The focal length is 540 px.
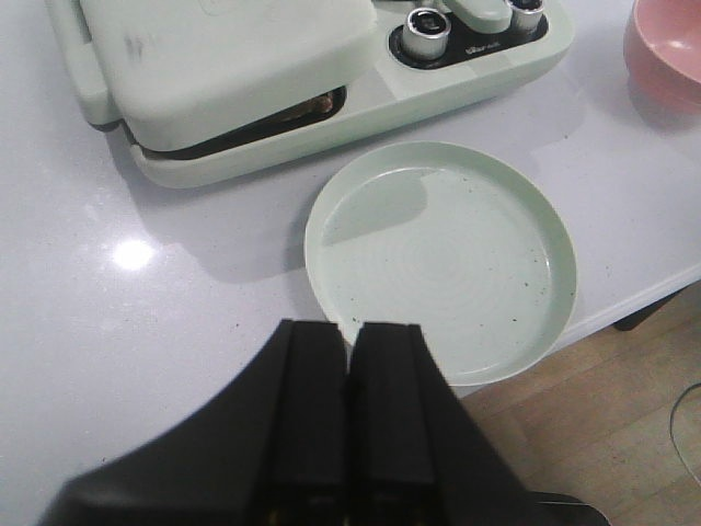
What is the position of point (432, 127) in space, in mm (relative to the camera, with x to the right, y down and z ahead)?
(67, -91, 443)

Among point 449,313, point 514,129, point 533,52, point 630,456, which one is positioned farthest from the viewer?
point 630,456

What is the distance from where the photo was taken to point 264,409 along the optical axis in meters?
0.08

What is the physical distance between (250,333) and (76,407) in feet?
0.35

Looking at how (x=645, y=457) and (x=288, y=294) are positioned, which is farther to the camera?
(x=645, y=457)

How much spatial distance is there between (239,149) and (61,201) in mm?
141

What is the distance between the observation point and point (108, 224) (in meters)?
0.38

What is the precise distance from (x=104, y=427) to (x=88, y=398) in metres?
0.02

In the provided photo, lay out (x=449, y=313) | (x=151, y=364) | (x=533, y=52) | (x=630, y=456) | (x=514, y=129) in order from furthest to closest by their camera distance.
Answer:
(x=630, y=456) > (x=514, y=129) > (x=533, y=52) > (x=449, y=313) > (x=151, y=364)

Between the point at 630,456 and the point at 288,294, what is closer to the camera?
the point at 288,294

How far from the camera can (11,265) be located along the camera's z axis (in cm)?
35.4

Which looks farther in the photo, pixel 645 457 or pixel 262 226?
pixel 645 457

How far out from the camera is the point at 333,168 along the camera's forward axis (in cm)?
41.4

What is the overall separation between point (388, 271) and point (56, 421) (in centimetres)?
22.0

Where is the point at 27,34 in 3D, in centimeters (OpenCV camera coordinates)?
(-27.2, -17.1, 45.4)

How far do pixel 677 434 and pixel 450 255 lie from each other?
105.6 cm

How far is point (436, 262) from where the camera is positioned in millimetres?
378

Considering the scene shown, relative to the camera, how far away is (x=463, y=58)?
0.40m

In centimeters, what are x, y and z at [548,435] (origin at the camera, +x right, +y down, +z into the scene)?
(40.5, 40.5, 111.3)

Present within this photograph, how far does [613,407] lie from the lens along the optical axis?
115.5 cm

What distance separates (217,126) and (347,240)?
119mm

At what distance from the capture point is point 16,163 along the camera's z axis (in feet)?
1.29

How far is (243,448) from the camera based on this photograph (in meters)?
0.07
